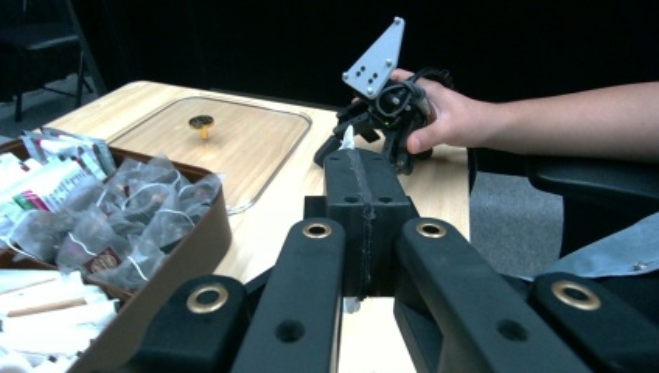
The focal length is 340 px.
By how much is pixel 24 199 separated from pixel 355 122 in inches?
12.55

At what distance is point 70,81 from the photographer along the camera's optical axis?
7.379ft

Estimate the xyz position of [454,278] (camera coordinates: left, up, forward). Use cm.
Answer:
(-2.3, -1.7, 6.2)

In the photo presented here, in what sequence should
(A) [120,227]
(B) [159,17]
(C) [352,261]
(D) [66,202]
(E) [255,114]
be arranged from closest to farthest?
(C) [352,261], (A) [120,227], (D) [66,202], (E) [255,114], (B) [159,17]

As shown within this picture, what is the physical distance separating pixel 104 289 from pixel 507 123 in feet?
1.314

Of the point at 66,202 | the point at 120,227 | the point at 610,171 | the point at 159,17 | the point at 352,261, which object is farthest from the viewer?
the point at 159,17

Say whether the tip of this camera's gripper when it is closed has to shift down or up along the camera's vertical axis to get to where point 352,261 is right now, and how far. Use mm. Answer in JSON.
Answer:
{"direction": "down", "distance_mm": 18}

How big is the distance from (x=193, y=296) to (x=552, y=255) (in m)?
1.324

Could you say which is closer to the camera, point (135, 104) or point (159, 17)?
point (135, 104)

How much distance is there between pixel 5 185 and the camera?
297mm

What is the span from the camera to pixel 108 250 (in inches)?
9.41

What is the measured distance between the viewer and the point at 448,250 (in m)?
0.071

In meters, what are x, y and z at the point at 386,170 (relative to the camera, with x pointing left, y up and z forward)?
(-0.020, 0.006, 0.118)

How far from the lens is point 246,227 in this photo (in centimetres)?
34.6

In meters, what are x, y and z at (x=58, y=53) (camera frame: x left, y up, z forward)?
(1.737, 0.853, 2.142)

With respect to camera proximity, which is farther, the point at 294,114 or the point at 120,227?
the point at 294,114

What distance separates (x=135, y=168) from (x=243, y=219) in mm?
112

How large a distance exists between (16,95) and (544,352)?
8.607ft

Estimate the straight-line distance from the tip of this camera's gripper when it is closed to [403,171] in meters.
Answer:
0.247

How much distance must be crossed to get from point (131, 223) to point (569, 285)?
282 millimetres

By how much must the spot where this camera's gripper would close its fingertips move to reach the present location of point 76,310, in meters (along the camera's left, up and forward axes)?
(0.170, -0.076, 0.100)

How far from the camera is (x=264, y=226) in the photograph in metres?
0.348

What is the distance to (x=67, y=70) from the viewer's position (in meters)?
2.231

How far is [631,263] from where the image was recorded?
0.306 m

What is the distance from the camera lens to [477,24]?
0.718m

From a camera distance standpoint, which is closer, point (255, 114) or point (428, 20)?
point (255, 114)

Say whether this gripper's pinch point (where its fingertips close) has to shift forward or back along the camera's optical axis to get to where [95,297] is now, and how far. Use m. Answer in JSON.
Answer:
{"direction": "forward", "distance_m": 0.108}
